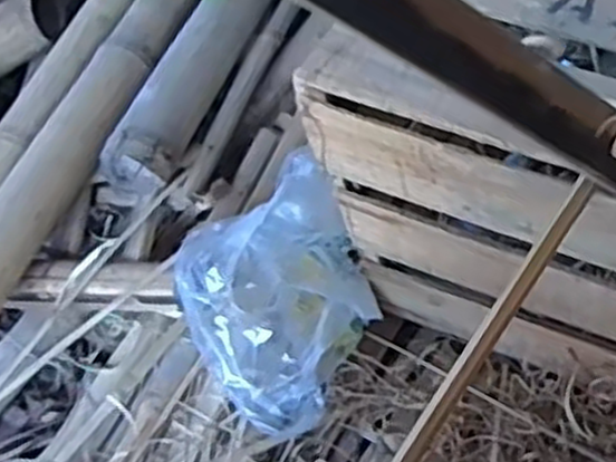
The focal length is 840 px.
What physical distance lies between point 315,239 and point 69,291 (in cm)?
27.7

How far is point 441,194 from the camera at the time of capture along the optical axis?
68.8cm

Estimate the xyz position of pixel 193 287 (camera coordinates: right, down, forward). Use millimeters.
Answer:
(-105, 56, 902)

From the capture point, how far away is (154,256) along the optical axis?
1045 mm

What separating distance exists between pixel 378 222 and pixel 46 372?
1.514 ft

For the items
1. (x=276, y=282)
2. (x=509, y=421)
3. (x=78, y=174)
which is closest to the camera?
(x=509, y=421)

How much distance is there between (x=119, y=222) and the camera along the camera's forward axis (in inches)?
42.52

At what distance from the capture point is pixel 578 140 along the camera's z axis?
31.6 cm

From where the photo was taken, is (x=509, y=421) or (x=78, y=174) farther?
(x=78, y=174)

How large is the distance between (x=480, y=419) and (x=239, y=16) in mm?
637

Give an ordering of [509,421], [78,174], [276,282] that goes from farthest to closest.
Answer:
[78,174]
[276,282]
[509,421]

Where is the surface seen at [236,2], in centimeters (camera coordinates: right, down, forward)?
(-8.6, -30.4, 118.0)

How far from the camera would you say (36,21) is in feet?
3.972

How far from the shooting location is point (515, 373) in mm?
836

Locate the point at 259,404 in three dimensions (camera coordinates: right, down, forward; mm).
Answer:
(-41, 173, 883)

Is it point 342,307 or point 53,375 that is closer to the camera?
point 342,307

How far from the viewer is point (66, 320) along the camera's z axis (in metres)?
0.998

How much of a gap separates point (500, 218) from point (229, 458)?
39.0 cm

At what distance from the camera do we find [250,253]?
3.071 ft

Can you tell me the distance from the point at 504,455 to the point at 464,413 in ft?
0.203

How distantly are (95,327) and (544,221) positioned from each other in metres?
0.564

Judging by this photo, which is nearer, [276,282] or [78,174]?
[276,282]

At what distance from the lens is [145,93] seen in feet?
3.557
